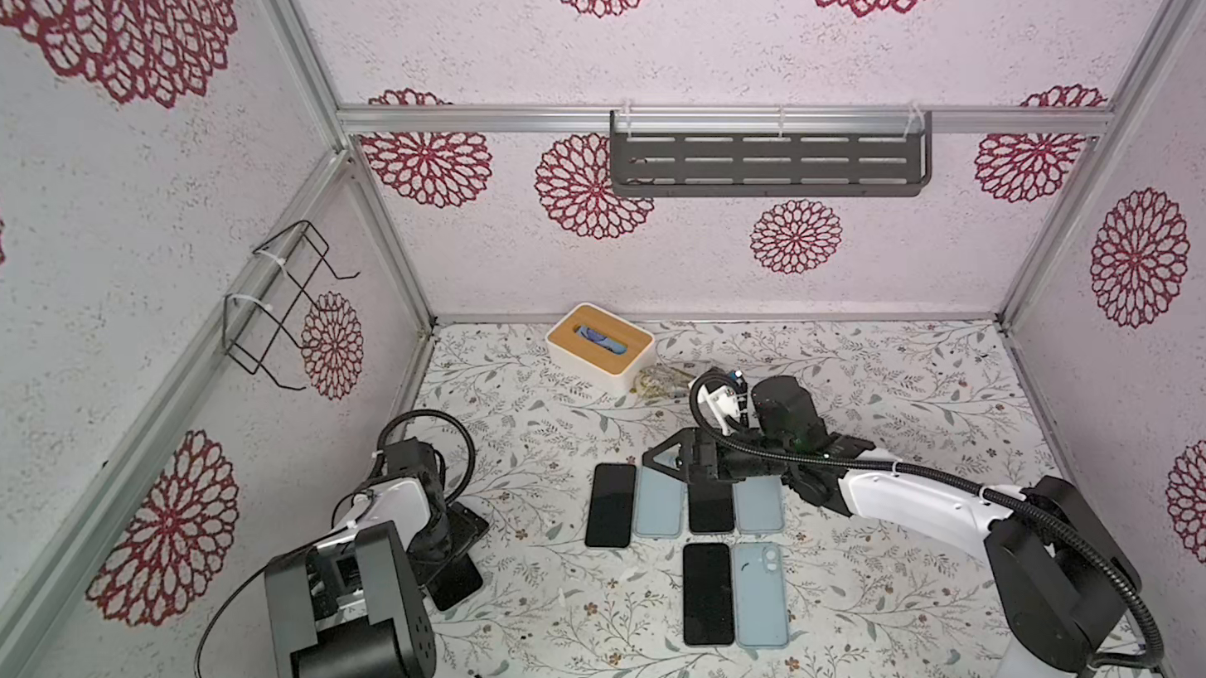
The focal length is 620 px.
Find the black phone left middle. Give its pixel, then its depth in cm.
(612, 510), 96.3 cm
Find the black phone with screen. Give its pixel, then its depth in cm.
(709, 613), 86.3 cm
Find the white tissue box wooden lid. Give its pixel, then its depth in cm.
(590, 345), 112.1 cm
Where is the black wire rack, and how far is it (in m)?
(252, 326), 0.739 m
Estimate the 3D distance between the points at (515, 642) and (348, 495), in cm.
34.0
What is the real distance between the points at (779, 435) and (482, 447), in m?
0.570
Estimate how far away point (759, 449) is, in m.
0.742
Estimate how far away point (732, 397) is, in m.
0.797
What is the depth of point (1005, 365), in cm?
117.3
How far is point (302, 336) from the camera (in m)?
0.894
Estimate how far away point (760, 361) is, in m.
1.173
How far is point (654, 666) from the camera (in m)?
0.827
